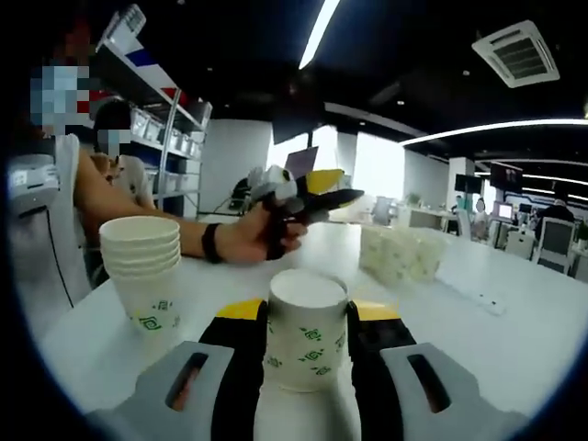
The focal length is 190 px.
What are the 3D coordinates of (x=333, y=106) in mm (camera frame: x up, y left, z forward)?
(2321, -609, 3740)

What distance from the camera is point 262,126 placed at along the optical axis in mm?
4520

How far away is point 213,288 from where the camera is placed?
0.24 meters

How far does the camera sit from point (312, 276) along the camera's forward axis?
12.2 centimetres

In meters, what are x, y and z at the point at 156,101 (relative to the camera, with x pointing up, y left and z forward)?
(1.275, 1.687, 1.456)

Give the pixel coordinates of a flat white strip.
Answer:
(478, 301)

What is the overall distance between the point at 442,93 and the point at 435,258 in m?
3.65

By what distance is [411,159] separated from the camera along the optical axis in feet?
17.17

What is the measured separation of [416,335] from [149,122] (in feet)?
7.49

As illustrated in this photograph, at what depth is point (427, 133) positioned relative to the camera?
13.092 ft

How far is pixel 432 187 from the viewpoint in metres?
5.39

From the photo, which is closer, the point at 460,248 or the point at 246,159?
the point at 460,248

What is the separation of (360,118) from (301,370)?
16.978ft

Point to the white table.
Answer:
(478, 340)

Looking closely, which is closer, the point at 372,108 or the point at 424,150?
the point at 372,108

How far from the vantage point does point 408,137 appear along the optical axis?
479.4cm

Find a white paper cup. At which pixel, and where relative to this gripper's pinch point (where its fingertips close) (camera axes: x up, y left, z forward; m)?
[305, 335], offset (-0.011, 0.011, -0.036)

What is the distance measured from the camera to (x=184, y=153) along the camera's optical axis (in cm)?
233.3

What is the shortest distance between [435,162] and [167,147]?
7.04 meters

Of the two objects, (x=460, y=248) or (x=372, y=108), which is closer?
(x=460, y=248)
